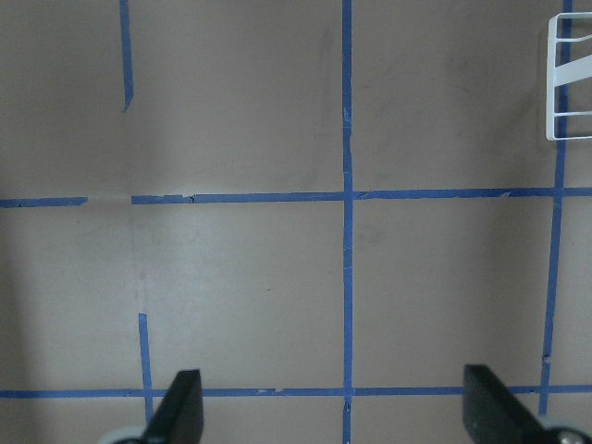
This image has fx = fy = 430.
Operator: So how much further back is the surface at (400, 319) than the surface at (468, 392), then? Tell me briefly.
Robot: About 37.1 cm further away.
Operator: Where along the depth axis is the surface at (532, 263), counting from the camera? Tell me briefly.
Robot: Looks like 49.8 cm.
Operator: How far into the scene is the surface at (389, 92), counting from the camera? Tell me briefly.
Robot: Estimated at 47.6 cm.
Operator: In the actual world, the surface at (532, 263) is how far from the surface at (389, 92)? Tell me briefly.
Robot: Straight line: 25.6 cm.
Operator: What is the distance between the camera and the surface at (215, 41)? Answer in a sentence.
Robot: The camera is 47.3 cm from the surface at (215, 41).
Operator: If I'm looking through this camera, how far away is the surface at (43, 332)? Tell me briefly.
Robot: Approximately 52.4 cm.
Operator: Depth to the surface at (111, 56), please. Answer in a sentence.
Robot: Its depth is about 47.8 cm.
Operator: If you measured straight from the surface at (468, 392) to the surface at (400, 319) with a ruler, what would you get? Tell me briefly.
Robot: Looks like 38.1 cm.
